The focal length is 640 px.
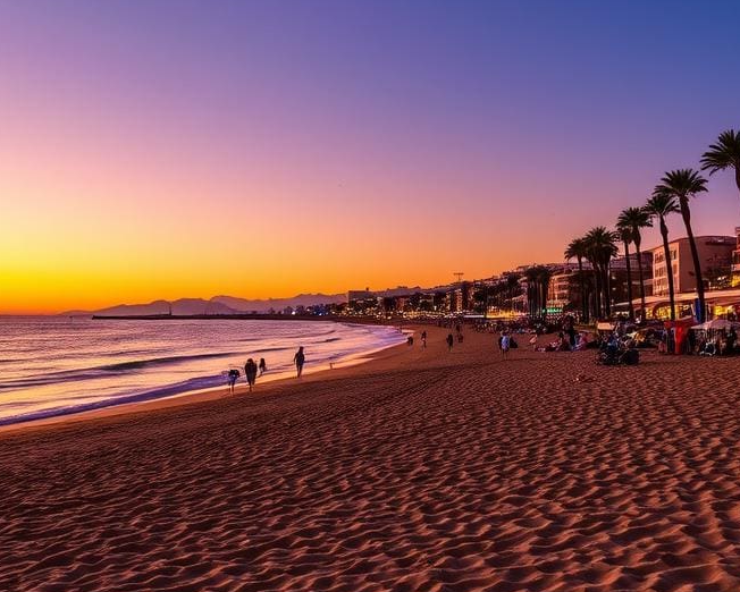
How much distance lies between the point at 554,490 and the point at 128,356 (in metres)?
66.6

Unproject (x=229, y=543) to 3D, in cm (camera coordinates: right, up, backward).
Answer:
(-171, -306, -806)

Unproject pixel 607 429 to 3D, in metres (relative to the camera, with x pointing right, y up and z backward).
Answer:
(5.07, -2.85, -13.34)

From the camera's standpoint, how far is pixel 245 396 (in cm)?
2856

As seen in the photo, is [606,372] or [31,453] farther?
[606,372]

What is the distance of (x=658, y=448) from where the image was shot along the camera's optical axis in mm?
11282

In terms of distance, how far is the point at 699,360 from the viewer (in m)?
28.2

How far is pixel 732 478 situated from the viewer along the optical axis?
9143 mm

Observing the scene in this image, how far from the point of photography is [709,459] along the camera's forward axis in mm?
10277

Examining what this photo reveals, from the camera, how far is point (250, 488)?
429 inches

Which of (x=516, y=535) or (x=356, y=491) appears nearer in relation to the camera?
(x=516, y=535)

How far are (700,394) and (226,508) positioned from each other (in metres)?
14.0

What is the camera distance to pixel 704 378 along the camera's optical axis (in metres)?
21.3

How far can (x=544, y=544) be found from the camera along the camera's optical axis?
7.03 meters

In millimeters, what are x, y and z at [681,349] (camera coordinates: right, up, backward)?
(16046, -2794, -31878)

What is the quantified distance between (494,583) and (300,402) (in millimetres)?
18436

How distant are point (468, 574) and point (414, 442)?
7.28 metres

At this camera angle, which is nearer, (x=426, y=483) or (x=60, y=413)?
(x=426, y=483)

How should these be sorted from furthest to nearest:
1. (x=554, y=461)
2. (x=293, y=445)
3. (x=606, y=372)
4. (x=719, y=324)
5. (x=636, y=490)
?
(x=719, y=324)
(x=606, y=372)
(x=293, y=445)
(x=554, y=461)
(x=636, y=490)

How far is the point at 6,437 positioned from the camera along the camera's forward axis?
21.1m

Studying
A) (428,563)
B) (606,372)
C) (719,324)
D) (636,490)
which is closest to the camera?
(428,563)

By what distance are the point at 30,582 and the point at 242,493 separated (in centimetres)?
359

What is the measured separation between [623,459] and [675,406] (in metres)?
6.13
